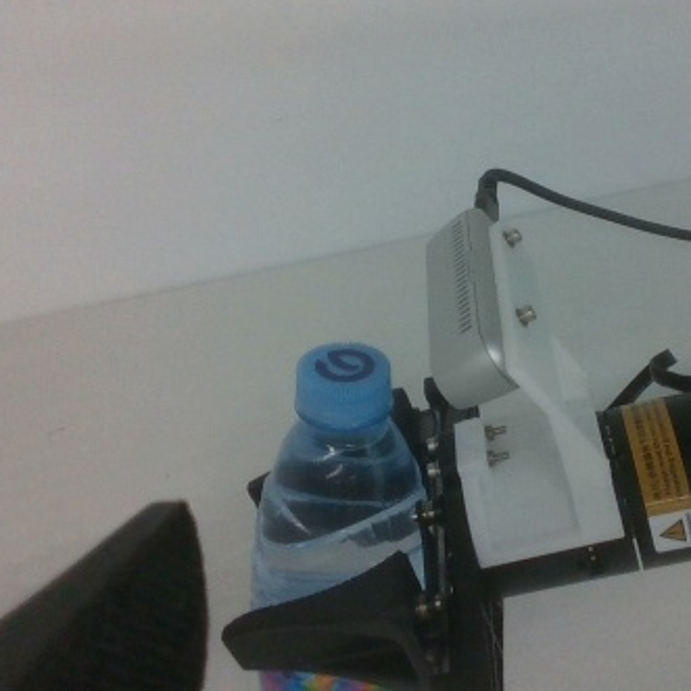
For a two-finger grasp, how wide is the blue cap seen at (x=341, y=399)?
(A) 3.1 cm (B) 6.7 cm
(A)
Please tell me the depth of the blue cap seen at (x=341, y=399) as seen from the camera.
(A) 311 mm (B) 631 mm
(A)
